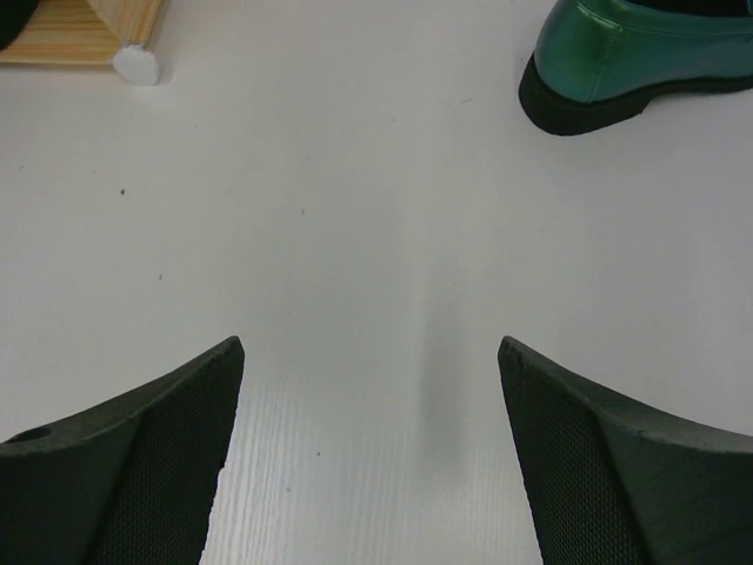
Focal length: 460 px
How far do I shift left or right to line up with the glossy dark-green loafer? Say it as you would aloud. Right fifteen centimetres
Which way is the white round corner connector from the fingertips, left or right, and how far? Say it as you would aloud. Left twenty centimetres
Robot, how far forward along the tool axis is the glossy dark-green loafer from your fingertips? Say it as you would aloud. Twenty-two centimetres
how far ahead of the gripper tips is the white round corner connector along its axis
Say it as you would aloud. Thirty-two centimetres
